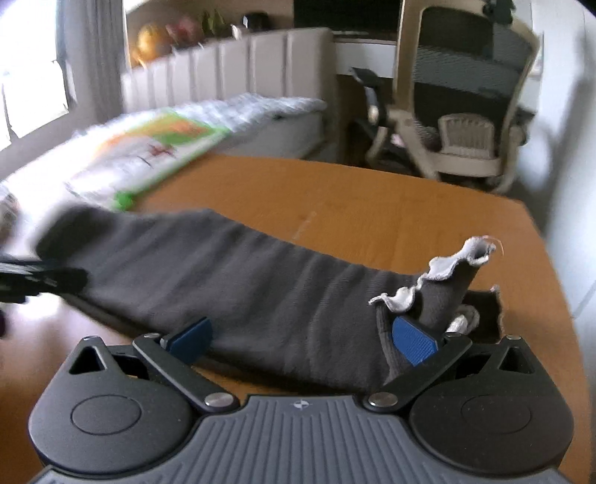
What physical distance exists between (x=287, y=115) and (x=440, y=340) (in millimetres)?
823

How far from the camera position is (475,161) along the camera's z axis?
647 mm

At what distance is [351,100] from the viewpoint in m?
1.242

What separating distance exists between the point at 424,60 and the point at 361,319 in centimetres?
69.8

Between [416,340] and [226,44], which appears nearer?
[416,340]

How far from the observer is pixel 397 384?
0.204 ft

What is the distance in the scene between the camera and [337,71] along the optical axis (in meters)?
1.038

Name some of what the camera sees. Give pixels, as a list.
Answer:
- mesh office chair (466,104)
- white-edged hem (447,261)

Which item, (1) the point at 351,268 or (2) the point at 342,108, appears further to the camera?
(2) the point at 342,108

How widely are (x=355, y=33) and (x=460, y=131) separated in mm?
999

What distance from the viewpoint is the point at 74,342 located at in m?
0.173

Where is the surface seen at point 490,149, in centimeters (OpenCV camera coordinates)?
(55.9, -30.9, 64.2)

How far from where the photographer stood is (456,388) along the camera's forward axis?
55mm

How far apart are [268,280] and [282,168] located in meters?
0.254

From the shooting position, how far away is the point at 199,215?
24.8 cm

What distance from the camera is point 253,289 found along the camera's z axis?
0.619 feet

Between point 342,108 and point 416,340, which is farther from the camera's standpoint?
point 342,108

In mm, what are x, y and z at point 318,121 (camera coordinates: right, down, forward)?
(67, -530, 1020)
